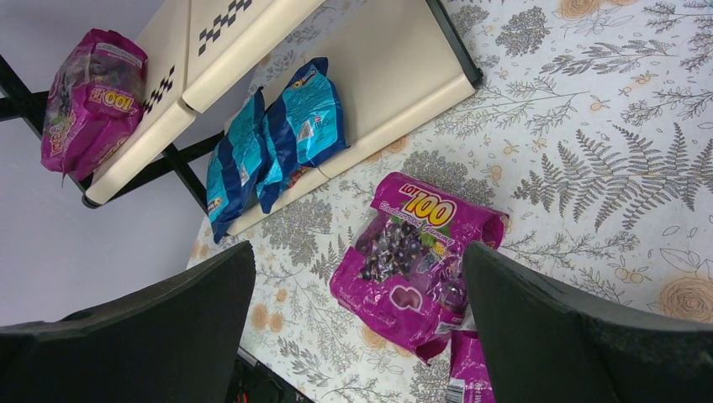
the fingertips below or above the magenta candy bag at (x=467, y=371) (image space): above
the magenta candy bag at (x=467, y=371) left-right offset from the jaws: right 3.6 inches
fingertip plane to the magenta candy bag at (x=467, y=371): 0.2 inches
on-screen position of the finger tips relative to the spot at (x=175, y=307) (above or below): above
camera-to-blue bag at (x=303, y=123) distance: 19.3 inches
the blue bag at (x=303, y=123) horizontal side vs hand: left
